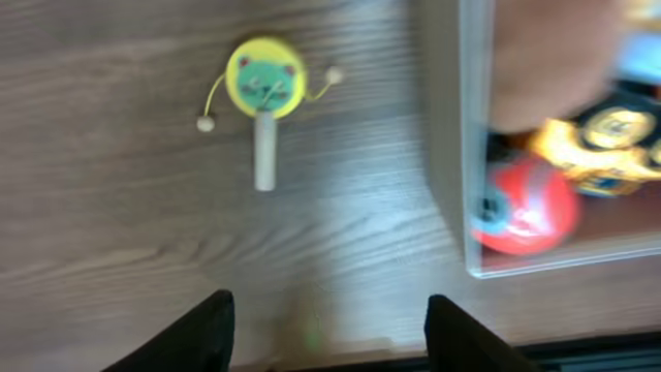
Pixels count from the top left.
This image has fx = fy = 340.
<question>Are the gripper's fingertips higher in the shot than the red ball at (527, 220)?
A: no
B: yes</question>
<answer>A</answer>
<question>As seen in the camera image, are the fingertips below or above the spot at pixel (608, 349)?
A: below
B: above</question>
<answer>B</answer>
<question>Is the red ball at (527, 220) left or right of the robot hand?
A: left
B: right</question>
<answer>B</answer>
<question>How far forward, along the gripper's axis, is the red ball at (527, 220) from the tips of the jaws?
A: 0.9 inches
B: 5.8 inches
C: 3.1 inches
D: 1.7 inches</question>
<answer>C</answer>
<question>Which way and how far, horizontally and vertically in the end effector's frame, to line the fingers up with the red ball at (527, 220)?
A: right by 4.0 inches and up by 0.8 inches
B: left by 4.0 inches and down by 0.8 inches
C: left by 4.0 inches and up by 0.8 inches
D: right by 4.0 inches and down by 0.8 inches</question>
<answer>D</answer>
